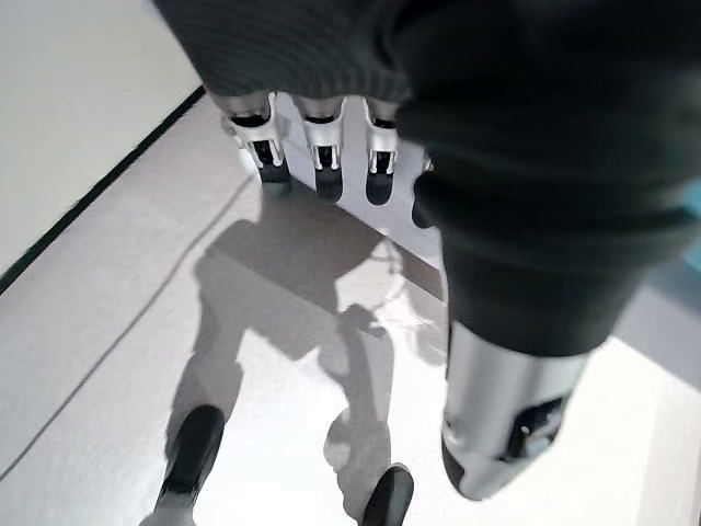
the spot at 165,484 distance from lens	51.3 cm.
